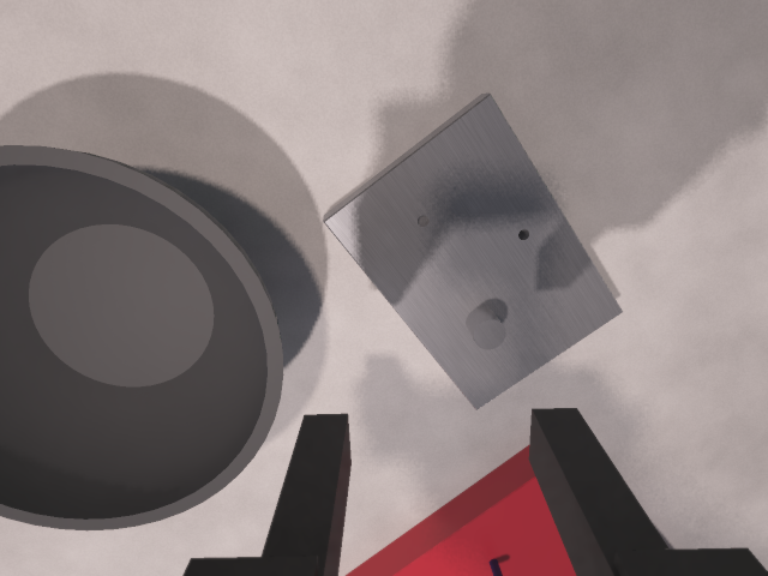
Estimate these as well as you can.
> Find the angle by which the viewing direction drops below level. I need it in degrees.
69°
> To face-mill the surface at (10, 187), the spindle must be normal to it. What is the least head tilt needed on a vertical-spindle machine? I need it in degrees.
60°
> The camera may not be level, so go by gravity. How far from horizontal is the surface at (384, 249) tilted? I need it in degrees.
0°
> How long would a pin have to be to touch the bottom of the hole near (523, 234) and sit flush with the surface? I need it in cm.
0.7 cm
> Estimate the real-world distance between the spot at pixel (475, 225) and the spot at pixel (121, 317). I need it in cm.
13.5 cm
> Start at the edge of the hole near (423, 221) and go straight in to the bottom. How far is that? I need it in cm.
0.4 cm
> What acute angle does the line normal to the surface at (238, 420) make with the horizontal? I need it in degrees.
24°
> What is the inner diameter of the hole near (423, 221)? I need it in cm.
0.4 cm
